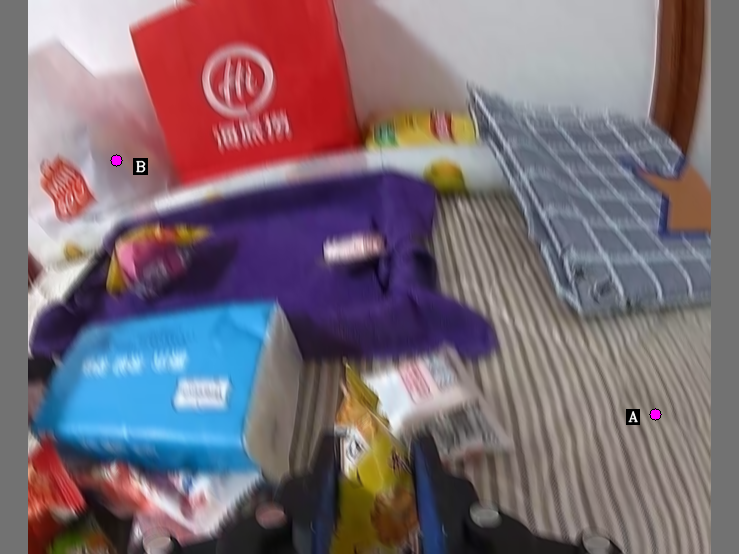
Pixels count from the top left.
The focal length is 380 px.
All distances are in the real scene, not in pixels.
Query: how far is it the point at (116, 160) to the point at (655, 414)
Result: Approximately 59.2 cm.
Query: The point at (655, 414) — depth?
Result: Approximately 16.3 cm.
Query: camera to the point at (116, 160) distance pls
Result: Approximately 38.8 cm.
